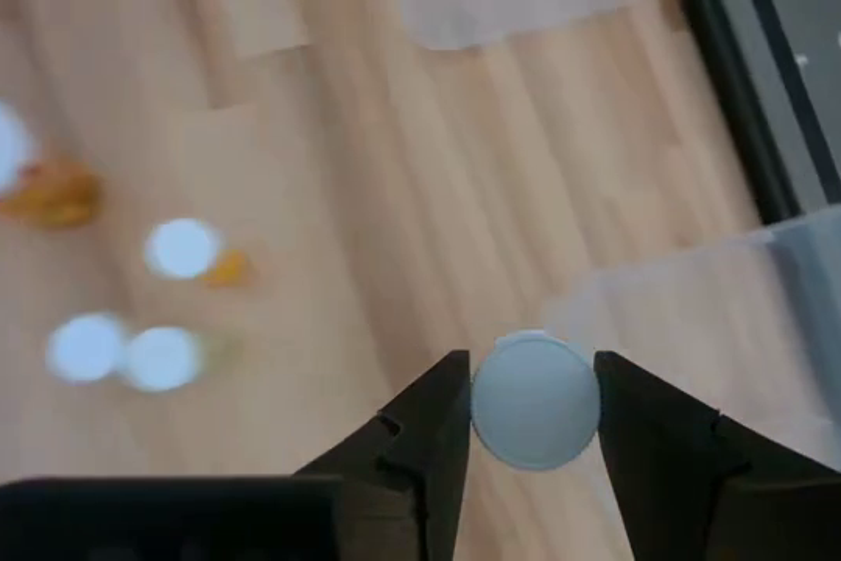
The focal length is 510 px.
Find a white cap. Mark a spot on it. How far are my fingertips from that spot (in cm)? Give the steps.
Where the fingertips would meet: at (539, 369), depth: about 10.9 cm
White cap: at (536, 391), depth: about 10.0 cm
Ahead = object depth - fingertip depth = 10.0 - 10.9 = -0.9 cm
Right of the fingertips: about -0.1 cm
Down from the fingertips: about 0.3 cm
Total distance = sqrt(ahead^2 + right^2 + down^2) = sqrt((-0.9)^2 + (-0.1)^2 + 0.3^2) = 1.0 cm
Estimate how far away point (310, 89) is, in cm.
29.3
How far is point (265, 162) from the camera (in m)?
0.28
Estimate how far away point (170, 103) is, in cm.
27.5
